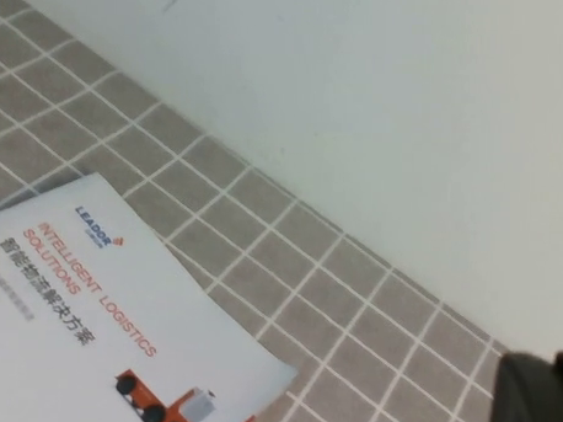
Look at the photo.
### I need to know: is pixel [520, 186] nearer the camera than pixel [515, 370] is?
no

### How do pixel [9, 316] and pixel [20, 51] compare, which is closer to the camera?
pixel [9, 316]

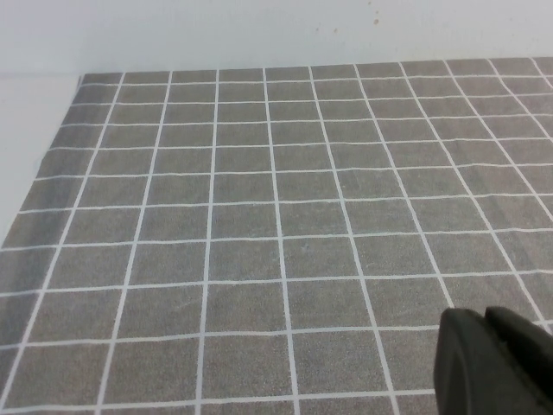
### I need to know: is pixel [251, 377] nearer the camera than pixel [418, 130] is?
yes

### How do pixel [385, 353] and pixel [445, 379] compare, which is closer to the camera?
pixel [445, 379]

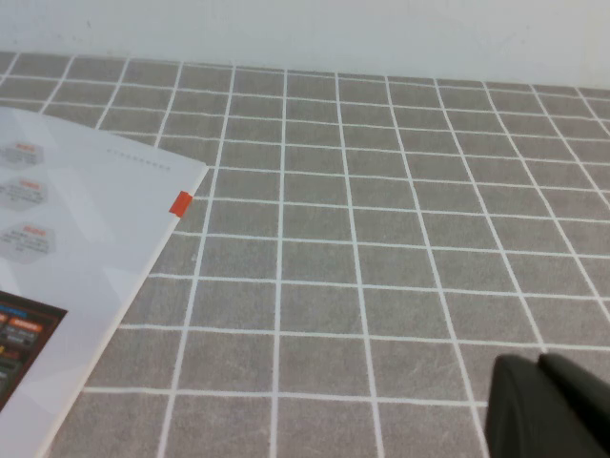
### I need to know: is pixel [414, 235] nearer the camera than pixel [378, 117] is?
yes

